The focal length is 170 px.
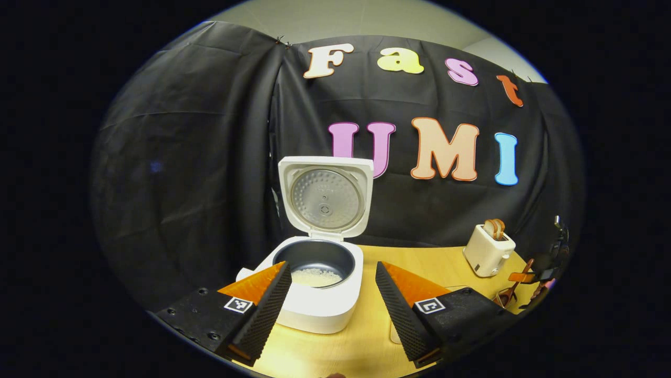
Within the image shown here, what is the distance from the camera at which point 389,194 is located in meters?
0.712

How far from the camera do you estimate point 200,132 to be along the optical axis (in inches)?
16.15

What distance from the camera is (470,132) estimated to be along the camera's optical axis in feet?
1.683

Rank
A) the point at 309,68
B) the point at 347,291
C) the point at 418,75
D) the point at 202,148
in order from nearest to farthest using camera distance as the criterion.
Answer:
the point at 347,291 < the point at 202,148 < the point at 418,75 < the point at 309,68

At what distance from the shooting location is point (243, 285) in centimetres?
8.6

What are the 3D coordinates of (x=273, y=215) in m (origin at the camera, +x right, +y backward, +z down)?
(-0.314, -0.803, 0.149)

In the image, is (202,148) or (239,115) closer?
(202,148)

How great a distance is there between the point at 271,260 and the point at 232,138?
536 mm

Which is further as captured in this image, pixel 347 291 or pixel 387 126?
pixel 387 126

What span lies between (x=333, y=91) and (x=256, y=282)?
2.725 feet

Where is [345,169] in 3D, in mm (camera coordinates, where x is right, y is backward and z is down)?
(22, -357, -48)

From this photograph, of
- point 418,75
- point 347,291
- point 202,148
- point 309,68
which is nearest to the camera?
point 347,291

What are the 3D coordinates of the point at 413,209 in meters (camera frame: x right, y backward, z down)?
(0.350, -0.698, 0.105)

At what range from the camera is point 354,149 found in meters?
0.708

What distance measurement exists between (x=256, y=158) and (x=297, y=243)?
1.547 feet

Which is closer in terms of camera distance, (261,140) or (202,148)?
(202,148)

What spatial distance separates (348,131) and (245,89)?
1.693ft

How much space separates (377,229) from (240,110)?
2.855 ft

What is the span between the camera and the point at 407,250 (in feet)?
2.046

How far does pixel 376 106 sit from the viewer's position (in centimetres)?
62.4

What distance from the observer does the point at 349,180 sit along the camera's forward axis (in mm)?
370

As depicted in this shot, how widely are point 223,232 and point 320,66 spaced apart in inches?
39.15

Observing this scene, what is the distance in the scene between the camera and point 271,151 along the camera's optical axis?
735 mm
